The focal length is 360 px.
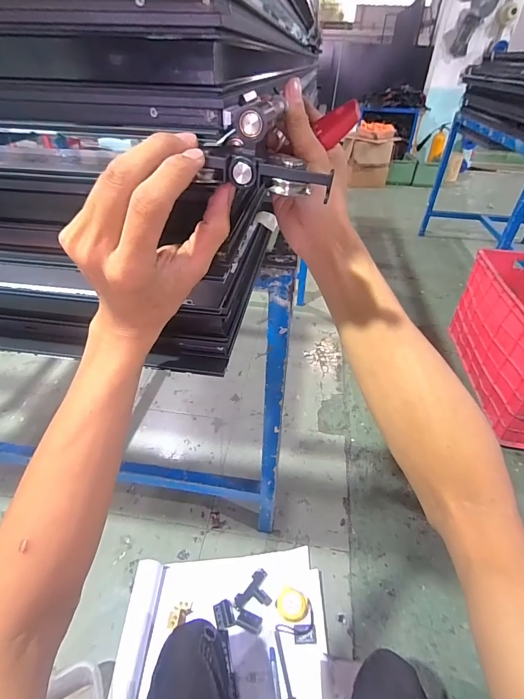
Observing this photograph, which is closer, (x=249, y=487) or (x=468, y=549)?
(x=468, y=549)

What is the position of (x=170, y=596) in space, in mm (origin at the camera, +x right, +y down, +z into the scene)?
(-212, 571, 843)

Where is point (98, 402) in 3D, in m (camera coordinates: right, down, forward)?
(-0.120, 0.039, 0.269)

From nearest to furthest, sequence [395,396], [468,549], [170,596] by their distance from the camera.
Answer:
[468,549]
[395,396]
[170,596]

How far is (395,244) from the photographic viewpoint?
2466 millimetres

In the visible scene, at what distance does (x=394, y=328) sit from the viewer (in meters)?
0.297

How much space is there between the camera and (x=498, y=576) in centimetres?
22.6

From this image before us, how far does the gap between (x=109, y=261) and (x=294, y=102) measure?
0.212m

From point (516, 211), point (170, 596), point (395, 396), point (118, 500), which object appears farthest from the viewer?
point (516, 211)

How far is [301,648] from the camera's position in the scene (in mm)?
777

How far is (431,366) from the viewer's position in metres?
0.287

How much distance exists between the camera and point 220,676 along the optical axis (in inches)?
23.31

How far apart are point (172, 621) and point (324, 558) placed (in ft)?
1.262

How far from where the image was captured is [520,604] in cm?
21.2

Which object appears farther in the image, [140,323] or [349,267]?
[349,267]

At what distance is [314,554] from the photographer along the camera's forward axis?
941mm

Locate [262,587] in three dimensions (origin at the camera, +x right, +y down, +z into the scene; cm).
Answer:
(0.1, 56.5, 86.6)

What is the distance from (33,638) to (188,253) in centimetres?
27.7

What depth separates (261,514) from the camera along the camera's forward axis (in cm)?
93.7

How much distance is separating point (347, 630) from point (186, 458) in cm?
62.4

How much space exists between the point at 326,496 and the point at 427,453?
0.876 meters

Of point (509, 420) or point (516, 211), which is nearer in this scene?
point (509, 420)

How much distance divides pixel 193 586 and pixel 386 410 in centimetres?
80.5
